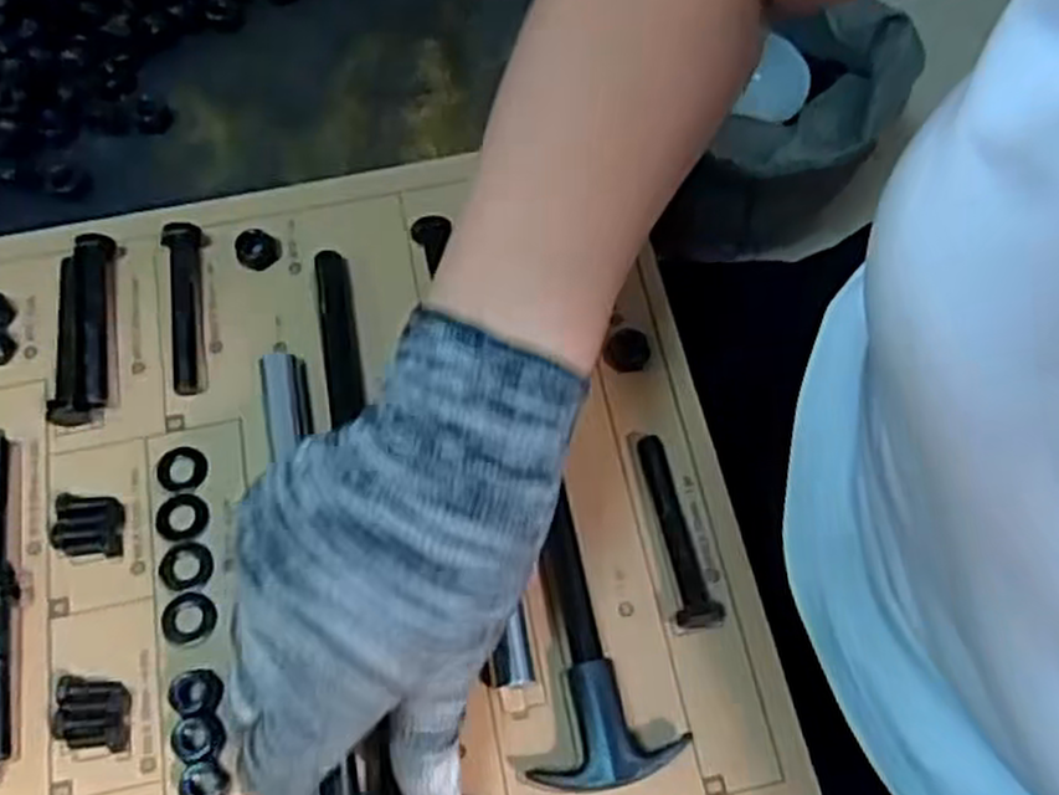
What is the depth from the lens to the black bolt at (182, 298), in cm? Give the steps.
Edges: (182, 222), (182, 395)
Physical span across the view ≈ 7.2 cm
Span in the image = 395 - 222 = 173 px
Focal length ≈ 1000 px
Depth = focal length · physical span / span in the image = 1000 · 7.2 / 173 = 41.6 cm
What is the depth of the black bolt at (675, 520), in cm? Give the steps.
Edges: (657, 436), (703, 629)
Physical span across the view ≈ 7.6 cm
Span in the image = √((703 - 657)² + (629 - 436)²) = 198 px
Depth = focal length · physical span / span in the image = 1000 · 7.6 / 198 = 38.4 cm
